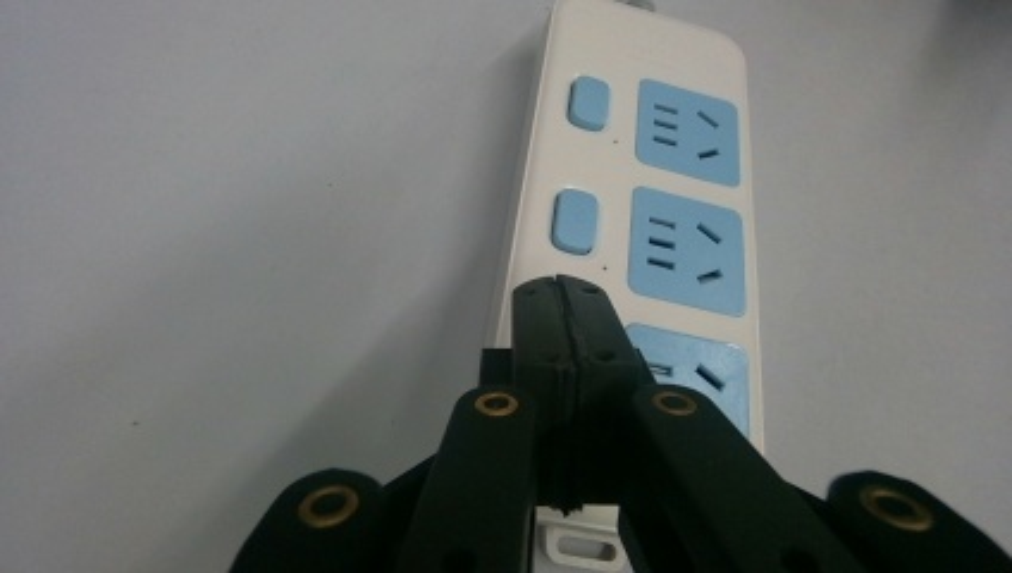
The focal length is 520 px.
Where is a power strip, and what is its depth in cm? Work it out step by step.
Pixel: (631, 216)
Edge pixels: (516, 194), (753, 237)
Apparent span = sqrt((753 - 516)^2 + (237 - 194)^2) = 241 px
Physical span ≈ 7.0 cm
Depth = focal length * physical span / apparent span = 520 * 7.0 / 241 = 15.1 cm
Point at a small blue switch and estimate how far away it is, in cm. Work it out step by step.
Pixel: (574, 220)
Edge pixels: (555, 219), (595, 224)
Apparent span = sqrt((595 - 555)^2 + (224 - 219)^2) = 40 px
Physical span ≈ 1.1 cm
Depth = focal length * physical span / apparent span = 520 * 1.1 / 40 = 14.3 cm
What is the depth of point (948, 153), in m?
0.222
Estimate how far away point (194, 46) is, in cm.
17.2
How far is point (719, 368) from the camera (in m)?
0.130
